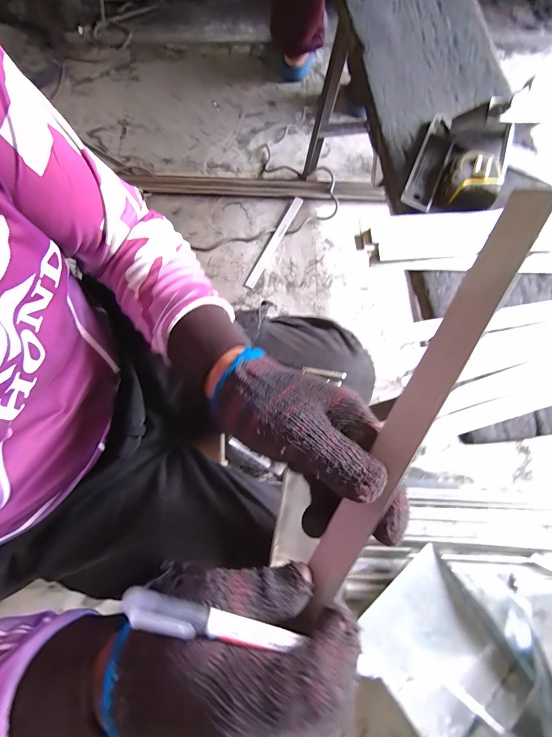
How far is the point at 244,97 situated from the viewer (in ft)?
3.309

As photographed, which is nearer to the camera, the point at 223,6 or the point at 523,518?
the point at 523,518

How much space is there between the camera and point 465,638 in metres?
0.676

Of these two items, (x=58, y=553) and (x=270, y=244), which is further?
(x=270, y=244)

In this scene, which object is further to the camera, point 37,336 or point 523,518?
point 523,518

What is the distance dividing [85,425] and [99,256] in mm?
161

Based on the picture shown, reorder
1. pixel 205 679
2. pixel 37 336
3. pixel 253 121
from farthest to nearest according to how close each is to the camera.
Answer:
pixel 253 121 > pixel 37 336 > pixel 205 679

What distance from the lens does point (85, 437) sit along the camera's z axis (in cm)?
30.6

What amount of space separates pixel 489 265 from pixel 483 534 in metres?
0.789

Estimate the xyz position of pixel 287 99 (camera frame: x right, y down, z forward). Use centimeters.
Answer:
(3.8, -88.7, 104.2)

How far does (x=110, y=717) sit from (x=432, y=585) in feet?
2.290

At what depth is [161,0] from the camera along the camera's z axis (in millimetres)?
1084

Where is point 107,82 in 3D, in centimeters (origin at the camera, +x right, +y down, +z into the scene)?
(-56.0, -94.9, 105.0)

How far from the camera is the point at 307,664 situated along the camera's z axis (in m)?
0.153

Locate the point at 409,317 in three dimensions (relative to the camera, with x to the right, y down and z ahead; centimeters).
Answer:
(35.7, -13.6, 84.4)

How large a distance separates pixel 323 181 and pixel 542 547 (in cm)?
108.6

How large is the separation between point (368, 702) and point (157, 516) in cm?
72.6

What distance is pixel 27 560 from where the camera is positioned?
314 millimetres

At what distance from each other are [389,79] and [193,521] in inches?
28.99

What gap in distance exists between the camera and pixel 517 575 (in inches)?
27.68

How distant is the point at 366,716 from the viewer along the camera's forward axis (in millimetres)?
661

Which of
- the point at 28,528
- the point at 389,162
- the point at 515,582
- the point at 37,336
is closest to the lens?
the point at 37,336

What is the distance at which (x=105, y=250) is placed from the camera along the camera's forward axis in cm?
29.2
